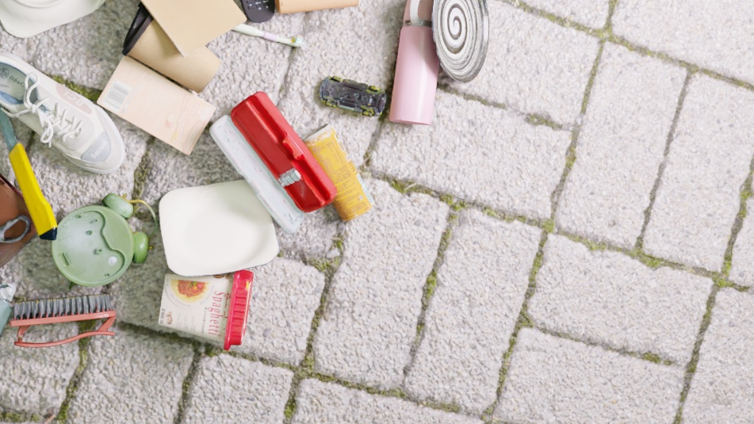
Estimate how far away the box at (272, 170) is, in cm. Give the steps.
Edges: (235, 106), (315, 211)
Physical size ≈ 19.5 cm
Size in the image = √((315 − 235)² + (211 − 106)²) = 132 px
Focal length ≈ 730 px
Distance = focal length × physical size ÷ size in the image = 730 × 19.5 ÷ 132 = 107.8 cm
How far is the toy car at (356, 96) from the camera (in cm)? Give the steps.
Edges: (319, 87), (385, 104)
Physical size ≈ 10.7 cm
Size in the image = √((385 − 319)² + (104 − 87)²) = 68 px
Distance = focal length × physical size ÷ size in the image = 730 × 10.7 ÷ 68 = 114.9 cm
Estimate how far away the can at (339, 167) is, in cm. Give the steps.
Edges: (316, 131), (359, 215)
Physical size ≈ 14.6 cm
Size in the image = √((359 − 316)² + (215 − 131)²) = 94 px
Distance = focal length × physical size ÷ size in the image = 730 × 14.6 ÷ 94 = 113.4 cm
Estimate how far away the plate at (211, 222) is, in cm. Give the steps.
Edges: (161, 238), (273, 222)
Physical size ≈ 16.7 cm
Size in the image = √((273 − 161)² + (238 − 222)²) = 113 px
Distance = focal length × physical size ÷ size in the image = 730 × 16.7 ÷ 113 = 107.9 cm
